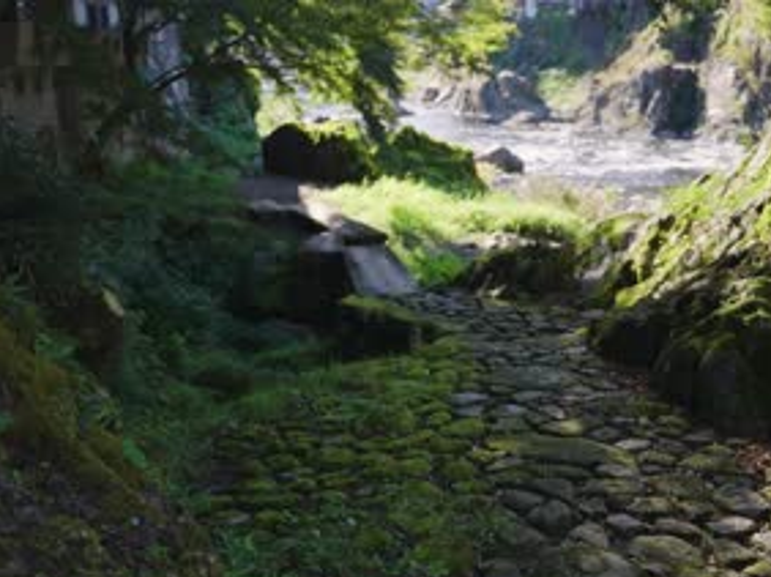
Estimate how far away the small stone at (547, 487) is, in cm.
535.7
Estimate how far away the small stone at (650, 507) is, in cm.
510.2
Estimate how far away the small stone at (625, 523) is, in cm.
492.2
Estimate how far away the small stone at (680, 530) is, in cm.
485.9
